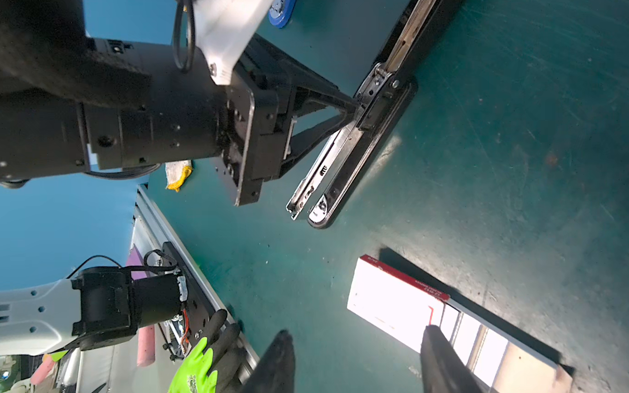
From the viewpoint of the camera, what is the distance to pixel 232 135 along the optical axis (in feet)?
0.534

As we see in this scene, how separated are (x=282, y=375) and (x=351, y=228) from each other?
189mm

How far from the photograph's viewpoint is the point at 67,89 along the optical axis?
113 mm

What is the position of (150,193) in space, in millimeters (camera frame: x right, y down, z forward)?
(-327, -10, 678)

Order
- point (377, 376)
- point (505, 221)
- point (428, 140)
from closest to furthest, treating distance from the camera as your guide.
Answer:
point (505, 221), point (428, 140), point (377, 376)

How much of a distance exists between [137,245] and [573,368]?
2.489ft

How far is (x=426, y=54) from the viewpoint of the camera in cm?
20.3

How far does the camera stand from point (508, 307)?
0.177 metres

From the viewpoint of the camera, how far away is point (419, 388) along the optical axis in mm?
223

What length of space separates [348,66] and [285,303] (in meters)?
0.232

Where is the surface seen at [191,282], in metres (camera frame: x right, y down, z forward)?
(-0.178, 0.115, 0.498)

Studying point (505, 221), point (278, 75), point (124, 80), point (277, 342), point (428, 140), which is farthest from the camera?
point (428, 140)

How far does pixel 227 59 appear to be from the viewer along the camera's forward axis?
0.140 metres

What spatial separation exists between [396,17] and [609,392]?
25.4 centimetres

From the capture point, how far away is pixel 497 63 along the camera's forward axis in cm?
17.6

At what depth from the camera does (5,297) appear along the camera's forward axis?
0.371 metres

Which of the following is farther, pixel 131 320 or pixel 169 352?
pixel 169 352

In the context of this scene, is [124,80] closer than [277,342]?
No

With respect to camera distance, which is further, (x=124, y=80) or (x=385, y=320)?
(x=385, y=320)

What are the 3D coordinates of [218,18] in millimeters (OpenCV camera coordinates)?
(-42, -74, 137)

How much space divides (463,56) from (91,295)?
47.9cm

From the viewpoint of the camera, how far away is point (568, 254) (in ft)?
0.503

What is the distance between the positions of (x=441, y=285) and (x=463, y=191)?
0.062m
